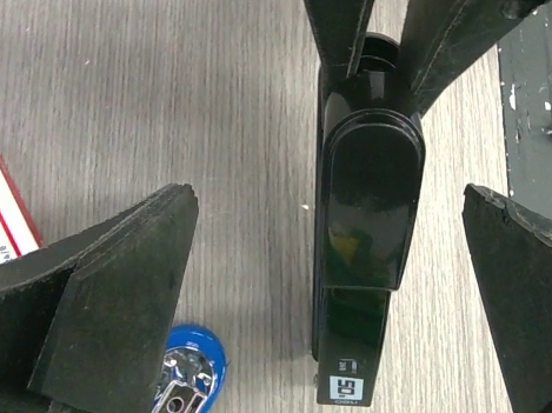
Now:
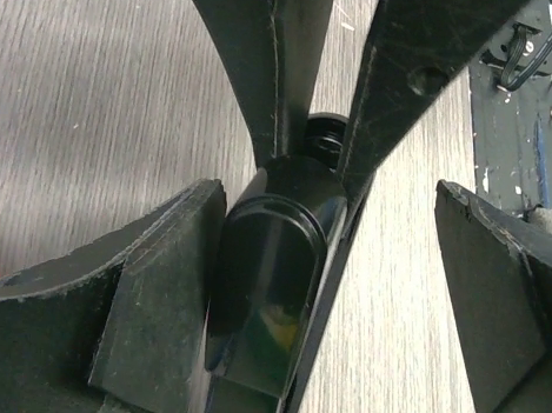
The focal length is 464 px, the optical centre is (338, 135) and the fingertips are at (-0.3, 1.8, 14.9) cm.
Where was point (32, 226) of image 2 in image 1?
[57, 161]
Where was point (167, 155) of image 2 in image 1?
[181, 86]
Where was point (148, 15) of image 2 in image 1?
out of view
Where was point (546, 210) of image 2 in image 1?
out of view
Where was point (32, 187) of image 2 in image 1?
[52, 124]
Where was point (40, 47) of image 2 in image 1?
out of view
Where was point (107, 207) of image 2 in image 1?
[127, 141]
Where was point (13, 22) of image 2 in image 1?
out of view
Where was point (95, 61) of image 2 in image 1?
out of view
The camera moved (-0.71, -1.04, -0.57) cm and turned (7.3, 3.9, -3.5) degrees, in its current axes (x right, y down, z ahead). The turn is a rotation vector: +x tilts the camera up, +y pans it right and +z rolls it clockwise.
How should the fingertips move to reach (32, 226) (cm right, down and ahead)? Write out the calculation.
Match in image 1: (57, 161)
Lens distortion: small
Without the rotation = (57, 161) rotated by (-7.3, -3.9, 3.5) degrees = (5, 204)
Parallax in x = 5 − 32 = -27 px
Pixels from centre = 5 − 338 = -333 px
Depth = (focal length × move right − pixels from centre × move ahead) ÷ parallax = (464 × (-0.71) − (-333) × (-0.57)) ÷ (-27) = (-329.44 − 189.81) ÷ (-27) = -519.25 ÷ (-27) = 19.2 cm
Right of the camera ≈ -12.9 cm
Down from the camera ≈ 3.8 cm
From the fingertips = (right, down, depth) − fingertips = (-12.9, 3.8, 19.2) − (-0.3, 1.8, 14.9) = (-12.6, 2.0, 4.3) cm
Between the fingers? no
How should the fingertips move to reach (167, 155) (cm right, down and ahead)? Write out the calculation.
Match in image 1: (181, 86)
Lens distortion: small
Without the rotation = (181, 86) rotated by (-7.3, -3.9, 3.5) degrees = (148, 134)
Parallax in y = 134 − 155 = -21 px
Pixels from centre = 134 − 135 = -1 px
Depth = (focal length × move down − pixels from centre × move ahead) ÷ parallax = (464 × (-1.04) − (-1) × (-0.57)) ÷ (-21) = (-482.56 − 0.57) ÷ (-21) = -483.13 ÷ (-21) = 23.0 cm
Right of the camera = (x − centre x) × depth ÷ focal length = (167 − 338) × 23.0 ÷ 464 = -8.5 cm
Down from the camera = (y − centre y) × depth ÷ focal length = (155 − 135) × 23.0 ÷ 464 = 1.0 cm
From the fingertips = (right, down, depth) − fingertips = (-8.5, 1.0, 23.0) − (-0.3, 1.8, 14.9) = (-8.2, -0.8, 8.1) cm
Between the fingers? no
